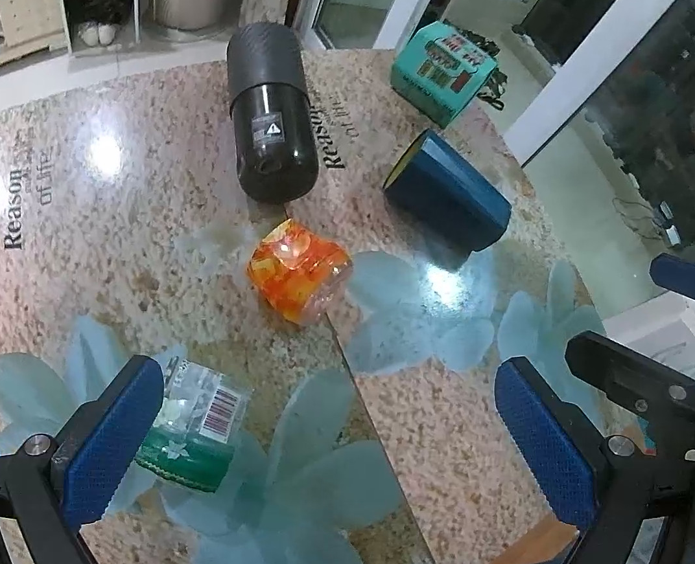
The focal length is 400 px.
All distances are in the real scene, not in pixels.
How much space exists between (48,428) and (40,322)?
8.6cm

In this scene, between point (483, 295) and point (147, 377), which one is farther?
point (483, 295)

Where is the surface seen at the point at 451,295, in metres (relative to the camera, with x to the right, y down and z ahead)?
(0.101, 0.014, 0.377)

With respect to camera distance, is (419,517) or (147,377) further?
(419,517)

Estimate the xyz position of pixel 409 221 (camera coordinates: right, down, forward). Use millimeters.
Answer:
(62, -60, 392)

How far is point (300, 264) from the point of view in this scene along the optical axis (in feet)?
0.886

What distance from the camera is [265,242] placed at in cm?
27.9

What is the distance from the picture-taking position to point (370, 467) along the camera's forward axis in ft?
0.973

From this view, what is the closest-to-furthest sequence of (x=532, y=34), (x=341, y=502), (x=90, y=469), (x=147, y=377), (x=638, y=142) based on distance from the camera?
(x=90, y=469), (x=147, y=377), (x=341, y=502), (x=638, y=142), (x=532, y=34)

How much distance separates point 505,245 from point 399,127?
183 mm

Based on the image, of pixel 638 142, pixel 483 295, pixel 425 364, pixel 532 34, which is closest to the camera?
pixel 425 364

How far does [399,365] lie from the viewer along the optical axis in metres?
0.336

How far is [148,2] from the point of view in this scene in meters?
1.220

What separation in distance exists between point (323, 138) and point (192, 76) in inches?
6.65

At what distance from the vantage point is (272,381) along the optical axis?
0.980 feet

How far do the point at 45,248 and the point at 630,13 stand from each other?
939 mm

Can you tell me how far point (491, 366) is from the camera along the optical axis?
363 mm

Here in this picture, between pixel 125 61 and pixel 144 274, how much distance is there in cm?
145.9

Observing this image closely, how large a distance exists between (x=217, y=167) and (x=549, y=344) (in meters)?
0.390

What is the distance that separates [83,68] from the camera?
3.784 ft

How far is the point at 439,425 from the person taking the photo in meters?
0.326

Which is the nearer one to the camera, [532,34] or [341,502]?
[341,502]

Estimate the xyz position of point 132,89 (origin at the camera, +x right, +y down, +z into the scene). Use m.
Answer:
(-0.233, -0.204, 0.348)
